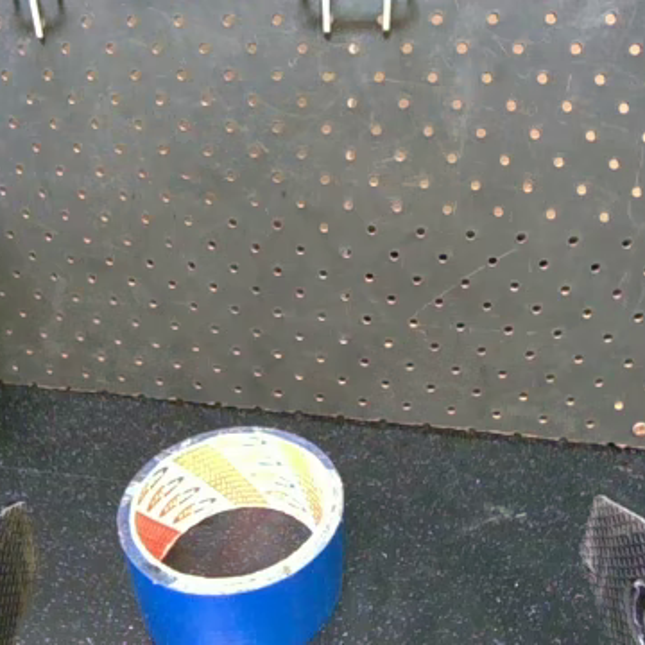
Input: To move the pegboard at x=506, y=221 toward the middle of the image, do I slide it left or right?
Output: Left
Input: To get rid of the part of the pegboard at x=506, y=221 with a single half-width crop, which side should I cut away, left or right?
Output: Right
